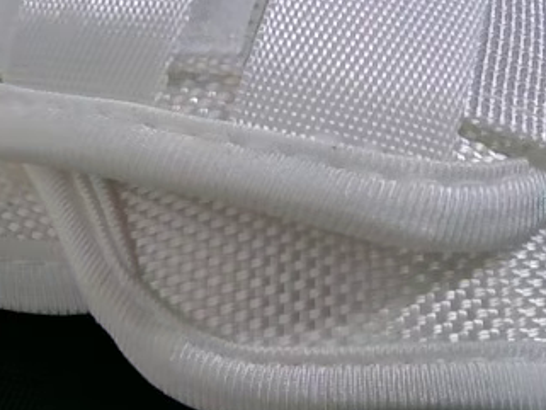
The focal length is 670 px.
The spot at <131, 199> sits 6.6 cm from the camera.
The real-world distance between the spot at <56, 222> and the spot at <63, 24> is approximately 1.9 cm.
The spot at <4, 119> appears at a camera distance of 6.7 cm.
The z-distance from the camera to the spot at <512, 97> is 6.2 cm.
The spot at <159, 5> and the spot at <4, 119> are 1.8 cm apart.
